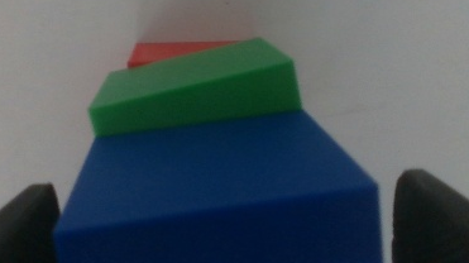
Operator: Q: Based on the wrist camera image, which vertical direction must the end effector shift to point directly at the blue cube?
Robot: Up.
